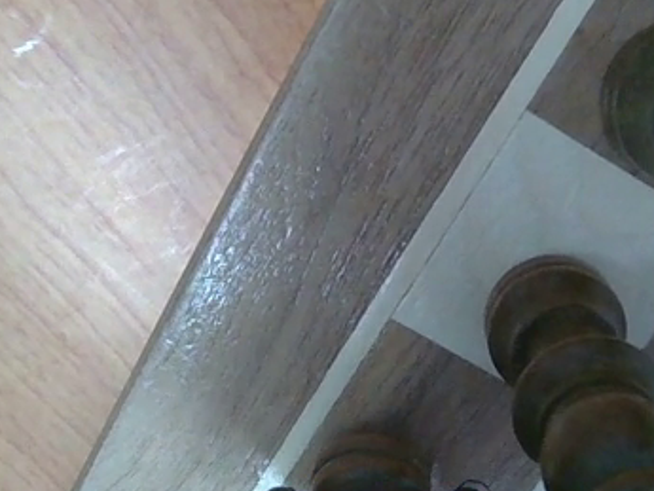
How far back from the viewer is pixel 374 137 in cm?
8.8

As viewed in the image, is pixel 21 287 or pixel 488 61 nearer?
pixel 488 61

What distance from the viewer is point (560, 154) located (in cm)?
8.6

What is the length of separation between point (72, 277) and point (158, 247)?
0.016 m

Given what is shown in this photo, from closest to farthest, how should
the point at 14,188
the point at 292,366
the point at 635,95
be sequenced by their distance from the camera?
the point at 635,95 < the point at 292,366 < the point at 14,188

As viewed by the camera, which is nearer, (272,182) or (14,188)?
(272,182)

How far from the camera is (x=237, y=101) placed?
113mm

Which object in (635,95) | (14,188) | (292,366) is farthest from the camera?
(14,188)

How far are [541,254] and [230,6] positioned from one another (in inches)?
2.24

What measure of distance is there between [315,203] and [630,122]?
0.122 ft

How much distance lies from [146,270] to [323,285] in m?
0.040

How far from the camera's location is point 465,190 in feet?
0.291

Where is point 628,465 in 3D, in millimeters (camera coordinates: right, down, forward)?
(23, 17, 55)

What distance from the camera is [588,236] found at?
89 mm

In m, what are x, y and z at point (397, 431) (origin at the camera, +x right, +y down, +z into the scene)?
(0.010, 0.025, 0.099)

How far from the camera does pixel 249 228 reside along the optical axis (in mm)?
93

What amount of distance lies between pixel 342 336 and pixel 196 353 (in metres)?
0.020

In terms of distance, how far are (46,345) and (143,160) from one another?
38mm

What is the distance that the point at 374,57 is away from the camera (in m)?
0.085

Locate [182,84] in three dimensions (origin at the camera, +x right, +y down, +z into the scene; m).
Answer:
(-0.021, -0.024, 0.113)

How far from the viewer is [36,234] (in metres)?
0.123

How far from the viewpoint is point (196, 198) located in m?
0.118

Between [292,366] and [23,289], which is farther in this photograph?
[23,289]
